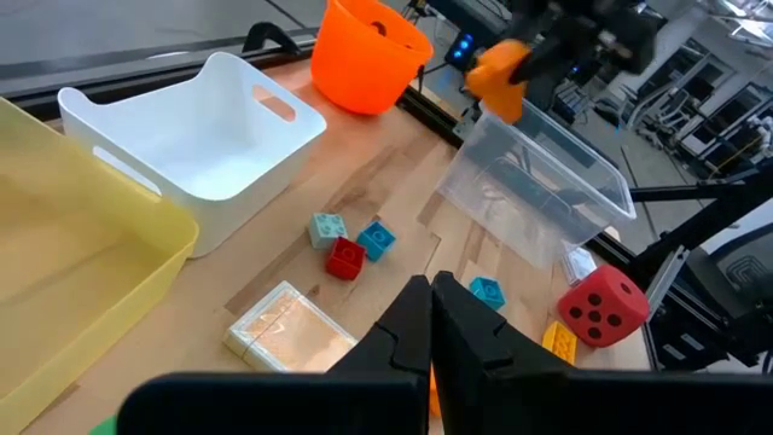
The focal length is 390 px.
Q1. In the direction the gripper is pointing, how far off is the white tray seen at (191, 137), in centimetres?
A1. approx. 31.7 cm

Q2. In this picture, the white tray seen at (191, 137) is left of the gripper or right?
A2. left

